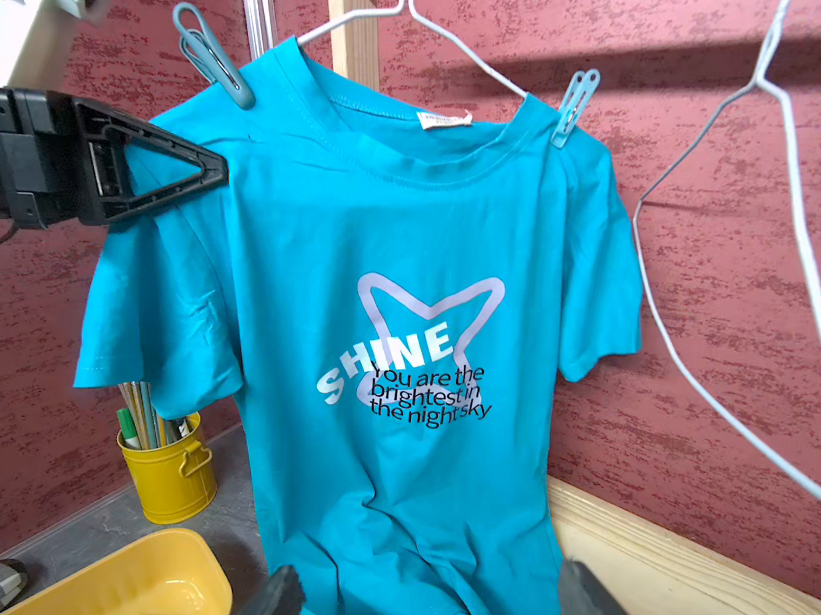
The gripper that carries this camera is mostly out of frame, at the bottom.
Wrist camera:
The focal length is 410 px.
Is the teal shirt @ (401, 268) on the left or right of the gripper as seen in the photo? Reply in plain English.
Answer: Relative to my fingers, the teal shirt is on my left.
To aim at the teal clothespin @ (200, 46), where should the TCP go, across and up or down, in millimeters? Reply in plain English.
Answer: Aligning the claw with the teal clothespin @ (200, 46) in the gripper's own frame takes 144 mm left and 134 mm up.
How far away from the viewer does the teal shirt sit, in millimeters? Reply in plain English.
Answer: The estimated depth of the teal shirt from the camera is 379 mm.
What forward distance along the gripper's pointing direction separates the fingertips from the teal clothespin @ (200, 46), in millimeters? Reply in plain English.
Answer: In the pointing direction, the distance still to close between the jaws and the teal clothespin @ (200, 46) is 249 mm.
